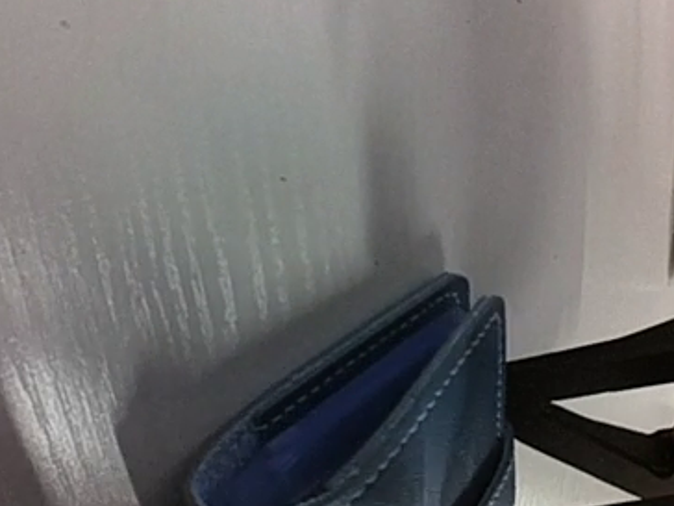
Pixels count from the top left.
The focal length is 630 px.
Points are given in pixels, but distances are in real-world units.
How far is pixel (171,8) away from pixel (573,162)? approximately 0.137 m
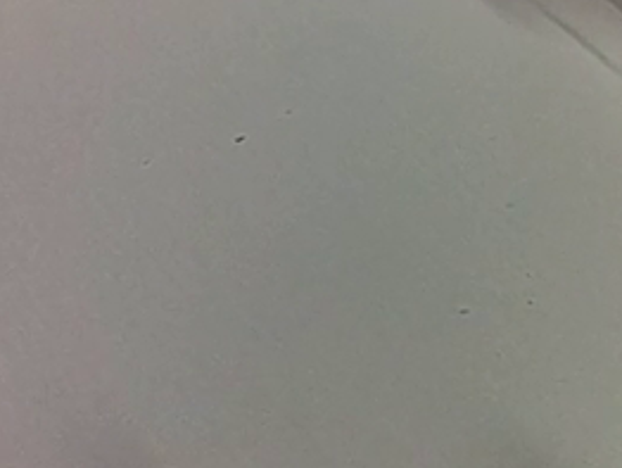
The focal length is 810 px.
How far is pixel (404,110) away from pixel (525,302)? approximately 0.091 m
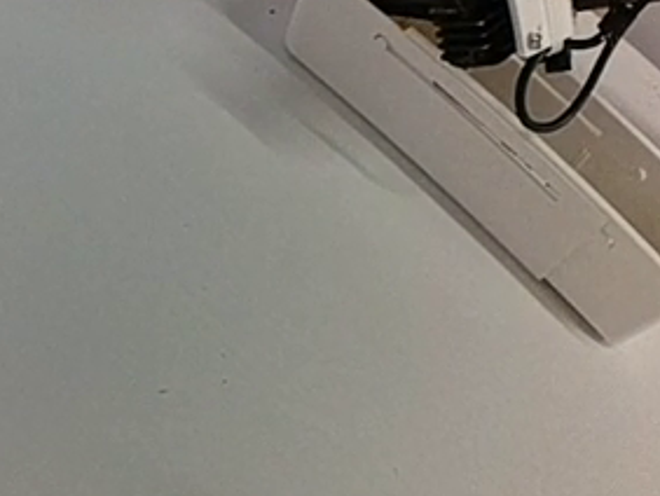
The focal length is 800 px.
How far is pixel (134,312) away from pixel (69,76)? approximately 0.128 m
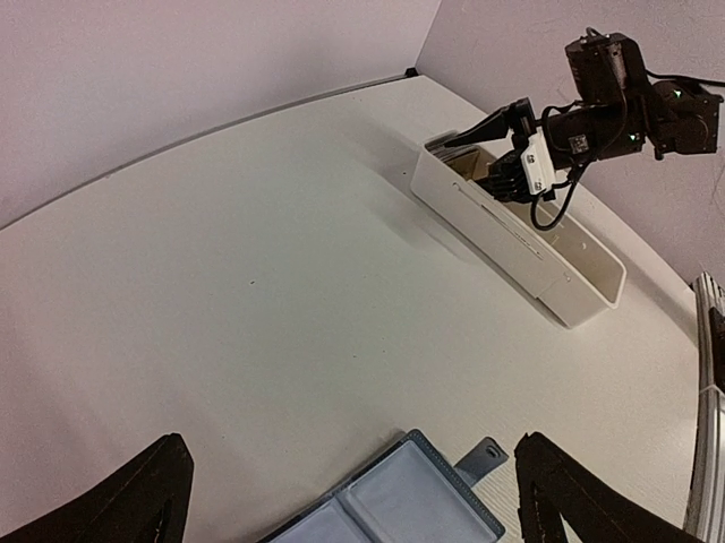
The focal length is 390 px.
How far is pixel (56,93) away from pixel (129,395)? approximately 0.271 m
